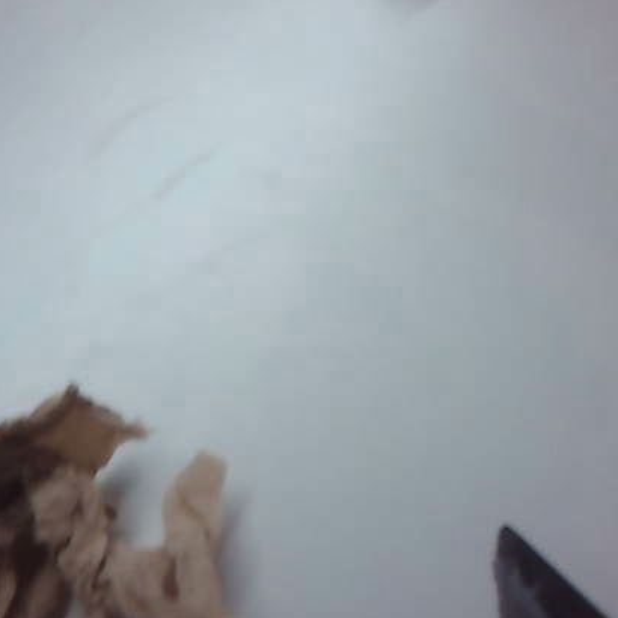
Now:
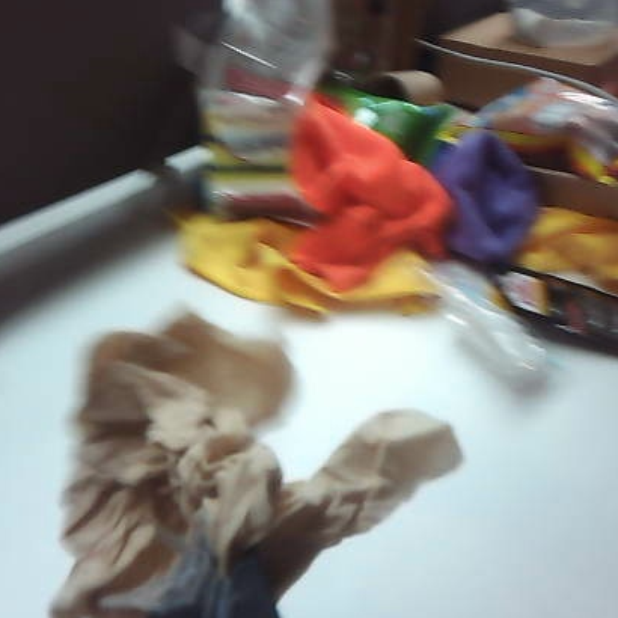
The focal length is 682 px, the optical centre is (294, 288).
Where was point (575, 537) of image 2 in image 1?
[491, 130]
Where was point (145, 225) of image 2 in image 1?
out of view
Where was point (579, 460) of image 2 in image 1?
[500, 46]
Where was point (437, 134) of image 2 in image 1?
out of view
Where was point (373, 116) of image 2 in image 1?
out of view
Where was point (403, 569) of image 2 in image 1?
[249, 150]
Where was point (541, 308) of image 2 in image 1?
out of view
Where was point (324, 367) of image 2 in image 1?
out of view
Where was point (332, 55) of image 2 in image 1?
out of view
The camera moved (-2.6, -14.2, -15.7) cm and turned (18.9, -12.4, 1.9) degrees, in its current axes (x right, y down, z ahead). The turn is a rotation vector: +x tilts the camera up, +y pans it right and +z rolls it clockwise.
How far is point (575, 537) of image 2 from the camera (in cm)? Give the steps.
Match in image 1: (491, 130)
Lens distortion: small
With the camera's turn undone = (491, 130) rotated by (-18.9, 12.4, -1.9) degrees = (656, 345)
Disparity in y = 345 − 537 = -192 px
Pixels from centre = 345 − 288 = 57 px
Depth = (focal length × move down − pixels from centre × move ahead) / disparity = (682 × (-14.2) − 57 × (-15.7)) / (-192) = (-9684.4 − (-894.9)) / (-192) = -8789.5 / (-192) = 45.8 cm
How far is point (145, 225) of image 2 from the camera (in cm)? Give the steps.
Match in image 1: out of view, so can't triangulate
Depth ≈ 71.9 cm
